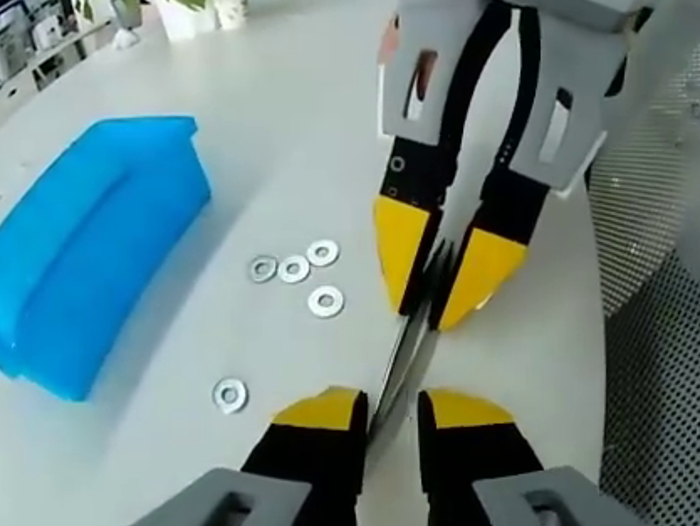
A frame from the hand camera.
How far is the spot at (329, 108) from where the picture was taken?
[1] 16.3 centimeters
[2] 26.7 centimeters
2

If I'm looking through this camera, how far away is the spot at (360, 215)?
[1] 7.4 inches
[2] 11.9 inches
1

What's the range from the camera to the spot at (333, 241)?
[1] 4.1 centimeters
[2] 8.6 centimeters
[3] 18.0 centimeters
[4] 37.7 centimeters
3

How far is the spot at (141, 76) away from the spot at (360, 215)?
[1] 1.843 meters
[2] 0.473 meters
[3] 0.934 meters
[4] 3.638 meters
2

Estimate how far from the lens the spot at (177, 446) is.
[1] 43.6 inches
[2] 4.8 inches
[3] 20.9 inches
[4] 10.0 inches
2

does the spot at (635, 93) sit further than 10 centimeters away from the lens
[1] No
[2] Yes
2

